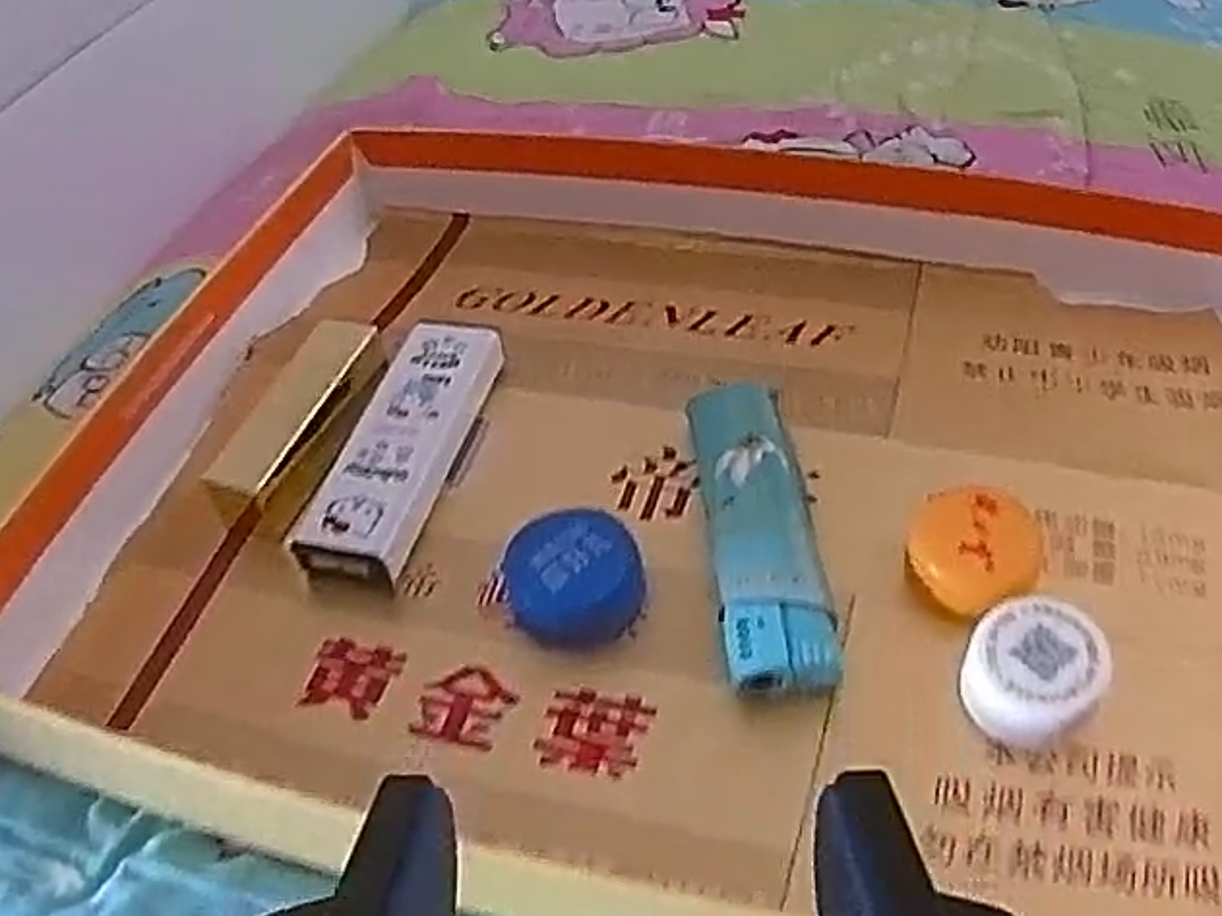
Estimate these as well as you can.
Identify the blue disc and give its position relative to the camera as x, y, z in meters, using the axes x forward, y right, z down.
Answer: 0.249, -0.014, 0.016
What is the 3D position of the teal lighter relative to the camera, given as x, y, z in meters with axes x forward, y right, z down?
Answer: 0.238, 0.027, 0.024
